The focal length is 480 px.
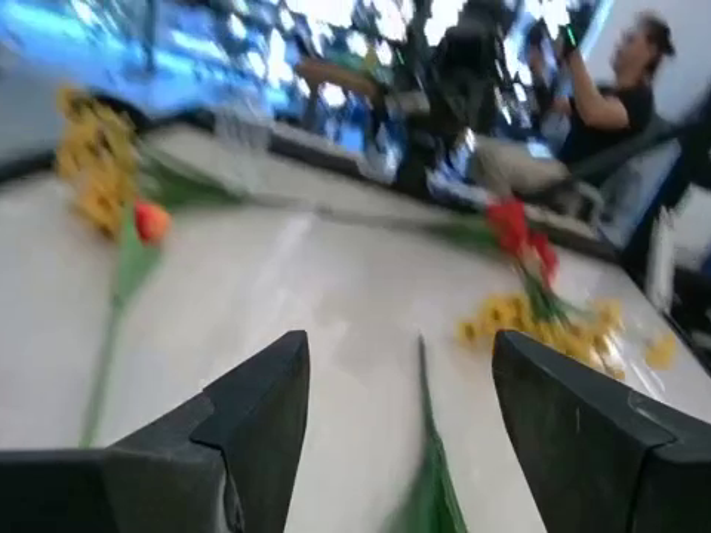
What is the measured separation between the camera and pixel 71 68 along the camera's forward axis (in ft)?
11.995

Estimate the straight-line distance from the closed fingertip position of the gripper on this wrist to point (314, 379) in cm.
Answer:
23.2

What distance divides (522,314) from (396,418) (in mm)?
191

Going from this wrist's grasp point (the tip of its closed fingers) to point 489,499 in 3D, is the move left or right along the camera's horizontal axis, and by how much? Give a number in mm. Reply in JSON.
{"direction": "right", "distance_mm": 69}

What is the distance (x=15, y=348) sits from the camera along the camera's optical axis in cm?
27.9

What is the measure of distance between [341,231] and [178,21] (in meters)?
4.296

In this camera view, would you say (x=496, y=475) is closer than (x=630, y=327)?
Yes

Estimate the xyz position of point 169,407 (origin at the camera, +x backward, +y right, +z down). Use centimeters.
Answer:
(-27.4, -10.7, 8.1)

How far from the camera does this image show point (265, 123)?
1.973 ft

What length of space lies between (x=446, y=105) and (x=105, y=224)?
0.362 meters

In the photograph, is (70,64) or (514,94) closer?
(514,94)

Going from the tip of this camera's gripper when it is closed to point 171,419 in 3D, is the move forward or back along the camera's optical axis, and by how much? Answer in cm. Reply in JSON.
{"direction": "back", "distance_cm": 4.3}

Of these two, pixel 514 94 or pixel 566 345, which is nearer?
pixel 566 345

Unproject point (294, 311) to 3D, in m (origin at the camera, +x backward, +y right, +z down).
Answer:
(-0.394, -0.050, 0.037)

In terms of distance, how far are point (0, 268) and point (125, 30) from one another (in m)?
4.591

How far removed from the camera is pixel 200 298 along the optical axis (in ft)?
1.228

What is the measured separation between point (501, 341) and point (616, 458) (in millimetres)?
41

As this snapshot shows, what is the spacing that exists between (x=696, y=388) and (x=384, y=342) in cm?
33.4

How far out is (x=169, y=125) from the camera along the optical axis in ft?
2.295

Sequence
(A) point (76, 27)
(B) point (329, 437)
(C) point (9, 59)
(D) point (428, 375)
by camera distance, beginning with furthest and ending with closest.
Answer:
(A) point (76, 27) > (C) point (9, 59) > (D) point (428, 375) > (B) point (329, 437)

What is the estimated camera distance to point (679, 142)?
25.87 inches

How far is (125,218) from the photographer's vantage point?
386 millimetres

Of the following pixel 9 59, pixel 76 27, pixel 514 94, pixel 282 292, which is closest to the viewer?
pixel 282 292

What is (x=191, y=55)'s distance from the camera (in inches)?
163.14

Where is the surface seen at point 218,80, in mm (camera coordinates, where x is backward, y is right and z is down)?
(-4199, -1196, -1623)

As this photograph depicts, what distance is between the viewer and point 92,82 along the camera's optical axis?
355.5 centimetres

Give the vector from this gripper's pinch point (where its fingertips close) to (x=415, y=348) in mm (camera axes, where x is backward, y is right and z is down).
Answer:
(-288, 39, 48)
